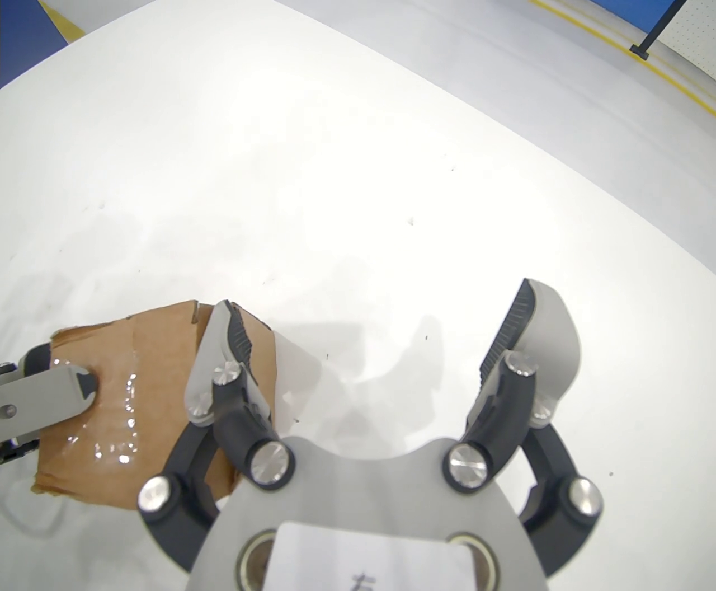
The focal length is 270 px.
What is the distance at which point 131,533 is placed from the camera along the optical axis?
0.146 meters

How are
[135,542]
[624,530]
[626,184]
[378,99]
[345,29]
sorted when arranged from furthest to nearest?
[345,29]
[626,184]
[378,99]
[624,530]
[135,542]

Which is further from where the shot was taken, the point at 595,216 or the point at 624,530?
the point at 595,216

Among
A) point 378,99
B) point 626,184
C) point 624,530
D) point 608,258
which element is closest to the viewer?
point 624,530

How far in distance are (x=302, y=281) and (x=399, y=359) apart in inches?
3.88

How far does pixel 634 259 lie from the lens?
0.868ft

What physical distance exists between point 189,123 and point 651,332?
0.500 meters

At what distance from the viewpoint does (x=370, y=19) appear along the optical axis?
5.115 feet

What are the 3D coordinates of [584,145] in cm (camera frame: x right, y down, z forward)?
(107.9, -66.2, 129.8)

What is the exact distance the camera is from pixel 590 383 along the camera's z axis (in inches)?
8.38

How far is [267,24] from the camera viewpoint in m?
0.350

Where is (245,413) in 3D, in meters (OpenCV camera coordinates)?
(-0.032, 0.035, 0.068)

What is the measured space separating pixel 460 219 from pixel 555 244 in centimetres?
9.7

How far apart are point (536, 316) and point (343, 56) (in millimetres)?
404

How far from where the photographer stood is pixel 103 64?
294mm

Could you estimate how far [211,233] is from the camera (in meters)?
0.227

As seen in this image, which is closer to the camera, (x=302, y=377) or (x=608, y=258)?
(x=302, y=377)

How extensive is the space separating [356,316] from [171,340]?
12.5cm

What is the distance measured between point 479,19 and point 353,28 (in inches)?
33.62

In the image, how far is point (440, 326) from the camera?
21.8 centimetres

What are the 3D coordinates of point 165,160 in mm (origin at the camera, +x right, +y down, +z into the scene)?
(-198, -115, 250)

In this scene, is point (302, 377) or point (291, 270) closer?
point (302, 377)

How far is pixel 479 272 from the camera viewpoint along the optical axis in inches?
9.48
